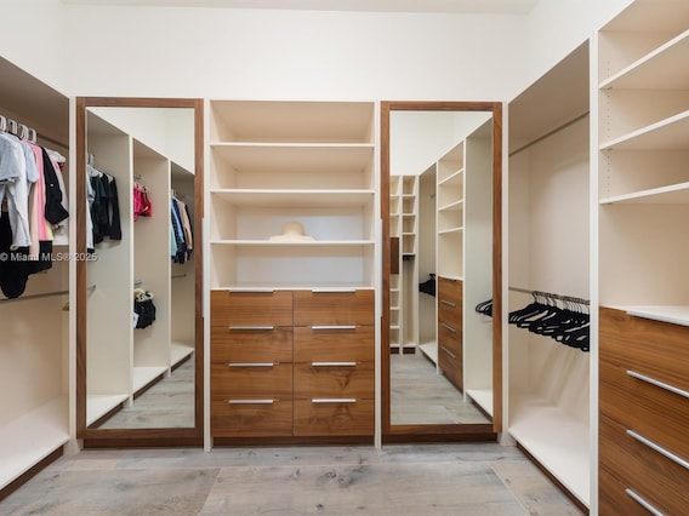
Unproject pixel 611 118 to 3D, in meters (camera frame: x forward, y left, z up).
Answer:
(1.55, -1.05, 0.55)

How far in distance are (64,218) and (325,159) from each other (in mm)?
1528

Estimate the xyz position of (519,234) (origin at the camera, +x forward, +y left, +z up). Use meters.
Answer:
(2.95, -1.32, 0.18)

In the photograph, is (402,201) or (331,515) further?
(402,201)

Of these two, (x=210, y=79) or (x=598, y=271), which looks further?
(x=210, y=79)

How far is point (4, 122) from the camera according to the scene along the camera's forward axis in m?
1.83

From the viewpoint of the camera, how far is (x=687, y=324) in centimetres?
120

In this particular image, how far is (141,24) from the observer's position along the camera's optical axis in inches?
95.2

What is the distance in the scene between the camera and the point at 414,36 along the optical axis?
8.34 ft

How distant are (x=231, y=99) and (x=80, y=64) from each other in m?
1.10

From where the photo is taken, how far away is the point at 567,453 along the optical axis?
2.07 metres

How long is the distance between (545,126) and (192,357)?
2756 mm

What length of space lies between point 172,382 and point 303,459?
91 cm

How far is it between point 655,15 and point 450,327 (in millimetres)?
1701

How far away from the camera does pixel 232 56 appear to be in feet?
8.13

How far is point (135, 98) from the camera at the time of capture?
86.1 inches

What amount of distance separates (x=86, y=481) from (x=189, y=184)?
1670mm

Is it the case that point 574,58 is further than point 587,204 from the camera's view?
No

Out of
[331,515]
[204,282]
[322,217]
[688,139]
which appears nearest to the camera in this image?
[688,139]

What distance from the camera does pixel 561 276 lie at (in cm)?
260

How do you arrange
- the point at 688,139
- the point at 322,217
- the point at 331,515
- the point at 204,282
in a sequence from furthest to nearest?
the point at 322,217 → the point at 204,282 → the point at 331,515 → the point at 688,139

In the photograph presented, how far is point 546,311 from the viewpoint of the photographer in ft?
8.04

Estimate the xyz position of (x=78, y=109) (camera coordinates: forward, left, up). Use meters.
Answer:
(2.16, 1.55, 0.86)
